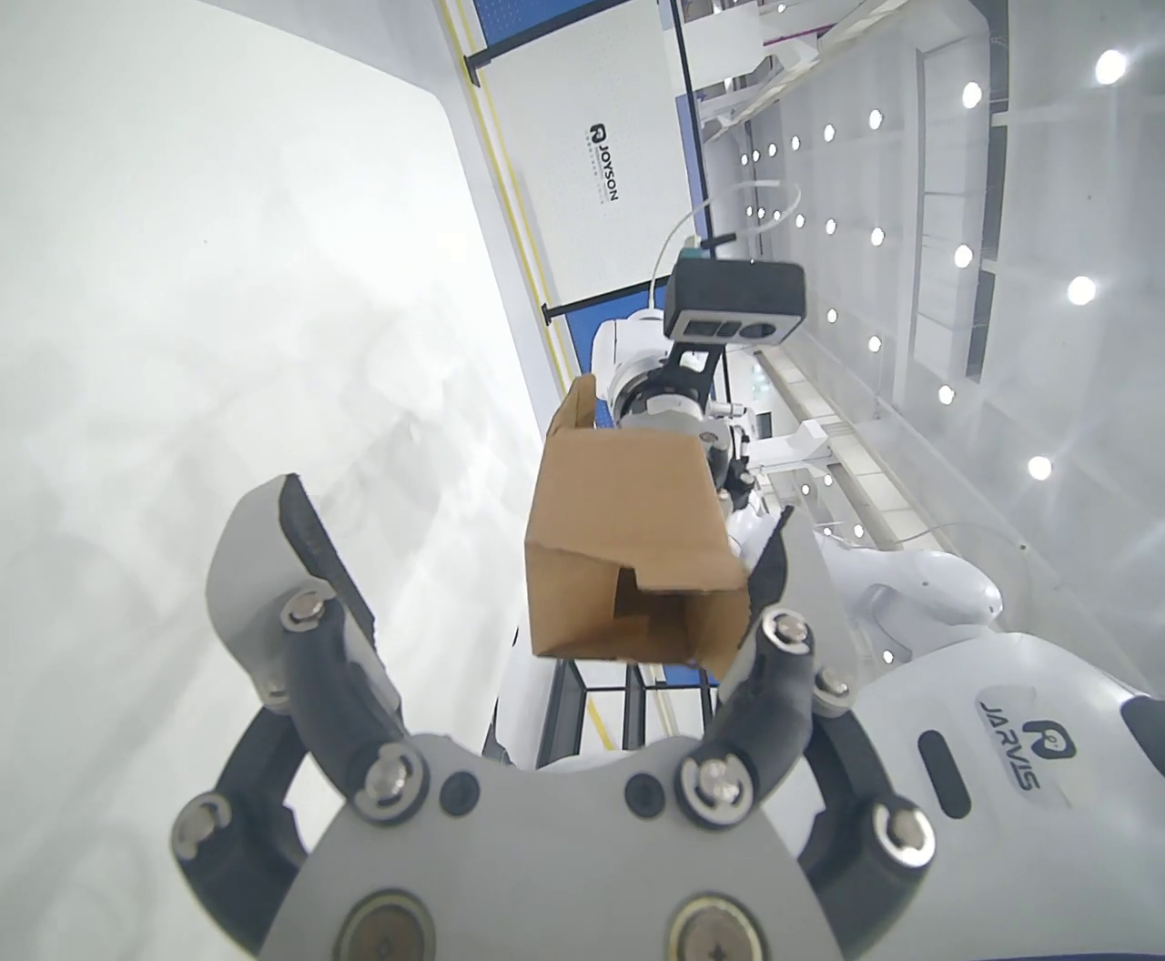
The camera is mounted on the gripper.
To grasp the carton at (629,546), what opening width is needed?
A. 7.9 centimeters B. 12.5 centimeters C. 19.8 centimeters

A

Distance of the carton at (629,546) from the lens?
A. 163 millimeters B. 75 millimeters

A

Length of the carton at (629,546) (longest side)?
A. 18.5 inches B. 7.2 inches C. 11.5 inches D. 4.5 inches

D

